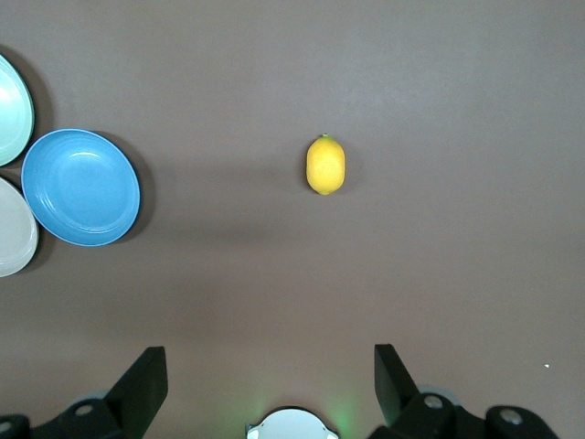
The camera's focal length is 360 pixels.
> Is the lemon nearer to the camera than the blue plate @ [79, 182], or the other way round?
the lemon
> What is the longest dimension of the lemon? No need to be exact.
9cm
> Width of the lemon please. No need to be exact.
5cm
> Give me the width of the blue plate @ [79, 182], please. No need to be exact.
20cm
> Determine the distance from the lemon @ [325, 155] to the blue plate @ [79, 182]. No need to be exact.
42cm
